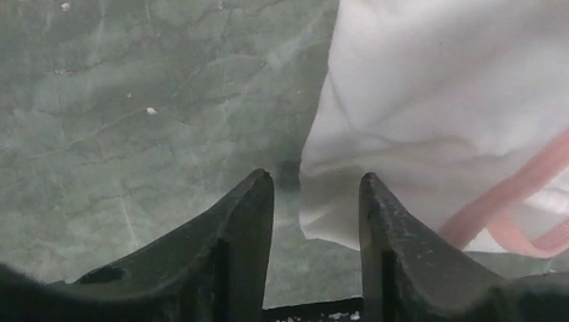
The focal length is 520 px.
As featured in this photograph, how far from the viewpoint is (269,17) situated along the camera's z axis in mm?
141

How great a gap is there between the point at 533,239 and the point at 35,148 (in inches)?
6.32

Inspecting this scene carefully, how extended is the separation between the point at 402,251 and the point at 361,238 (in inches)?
1.95

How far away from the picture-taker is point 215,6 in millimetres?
140

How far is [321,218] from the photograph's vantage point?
0.172 metres

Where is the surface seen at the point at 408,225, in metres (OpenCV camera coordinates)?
(0.024, 0.012, 0.100)

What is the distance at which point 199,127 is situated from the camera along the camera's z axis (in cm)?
15.8

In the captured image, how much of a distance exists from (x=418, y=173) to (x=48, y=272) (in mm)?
128

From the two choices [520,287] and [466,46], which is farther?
[466,46]

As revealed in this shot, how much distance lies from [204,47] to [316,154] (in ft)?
0.152

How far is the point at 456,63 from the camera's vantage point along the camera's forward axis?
0.459 ft

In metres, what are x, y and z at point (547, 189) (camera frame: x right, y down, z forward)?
(0.086, 0.009, 0.162)

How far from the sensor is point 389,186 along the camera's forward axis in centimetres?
16.5

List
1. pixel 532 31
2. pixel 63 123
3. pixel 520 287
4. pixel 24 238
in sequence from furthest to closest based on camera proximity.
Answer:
1. pixel 24 238
2. pixel 63 123
3. pixel 532 31
4. pixel 520 287

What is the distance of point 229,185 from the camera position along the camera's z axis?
16.7 cm

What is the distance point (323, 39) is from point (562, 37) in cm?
6.7

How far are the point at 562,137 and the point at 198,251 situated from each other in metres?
0.120

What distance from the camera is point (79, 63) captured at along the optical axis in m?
0.149

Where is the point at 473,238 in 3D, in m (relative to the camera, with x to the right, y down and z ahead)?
(0.064, 0.026, 0.172)

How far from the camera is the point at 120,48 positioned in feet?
0.480

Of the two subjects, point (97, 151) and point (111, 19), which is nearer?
point (111, 19)

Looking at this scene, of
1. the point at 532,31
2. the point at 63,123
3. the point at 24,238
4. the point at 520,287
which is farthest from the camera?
the point at 24,238

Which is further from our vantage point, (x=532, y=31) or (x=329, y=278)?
(x=329, y=278)
